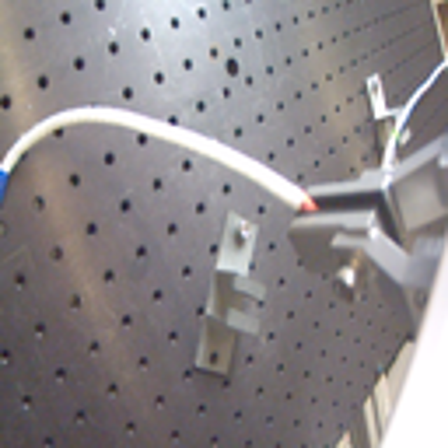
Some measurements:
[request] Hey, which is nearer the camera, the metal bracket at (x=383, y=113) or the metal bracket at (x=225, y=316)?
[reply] The metal bracket at (x=225, y=316)
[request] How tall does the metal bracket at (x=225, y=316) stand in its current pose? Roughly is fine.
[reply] Around 29 mm
